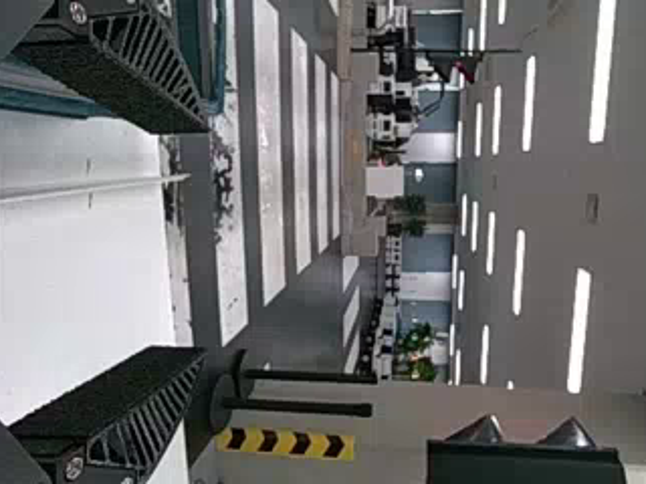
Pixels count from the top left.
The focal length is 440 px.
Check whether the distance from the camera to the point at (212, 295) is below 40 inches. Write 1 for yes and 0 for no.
0
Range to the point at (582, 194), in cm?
Looks like 391.2 centimetres.
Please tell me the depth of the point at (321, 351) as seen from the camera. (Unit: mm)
Roughly 5464 millimetres from the viewpoint.
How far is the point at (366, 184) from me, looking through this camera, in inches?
The camera is 337.7 inches from the point at (366, 184).
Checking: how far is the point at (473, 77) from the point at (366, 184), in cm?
Close to 315.3 centimetres.
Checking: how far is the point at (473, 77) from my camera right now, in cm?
Maybe 592.2 centimetres.
